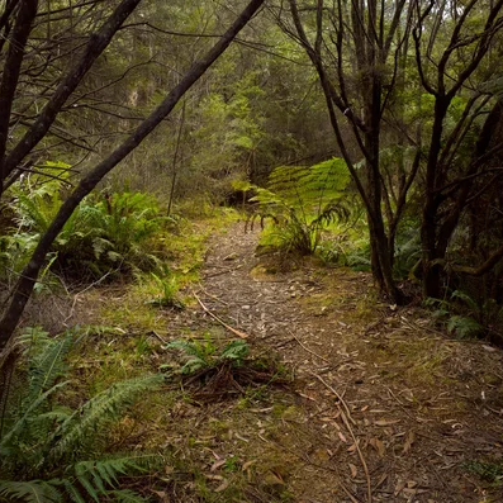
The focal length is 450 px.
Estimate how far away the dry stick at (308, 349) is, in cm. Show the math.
Edge pixels: (290, 333), (329, 363)
Actual span ≈ 41.0 cm
Span in pixels = sqrt((329 - 290)^2 + (363 - 333)^2) = 49 px
Distance from the camera = focal length * actual span / span in pixels = 450 * 41.0 / 49 = 376.5 cm
